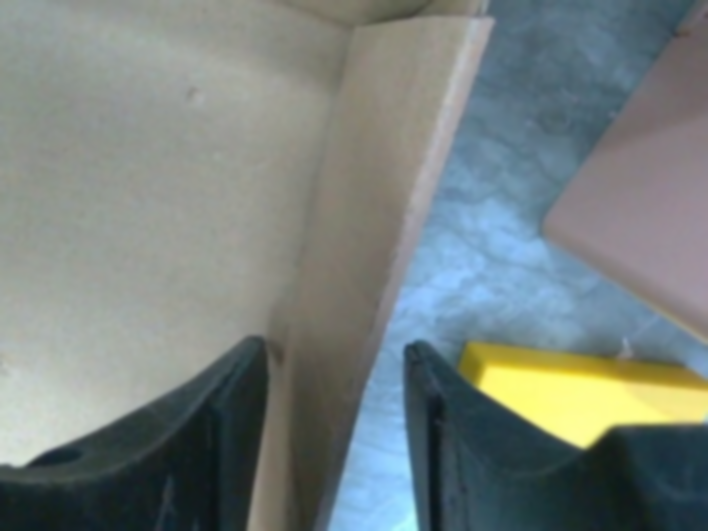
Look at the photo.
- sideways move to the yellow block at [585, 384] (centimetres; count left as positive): -7.1
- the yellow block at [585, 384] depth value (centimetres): 17.5
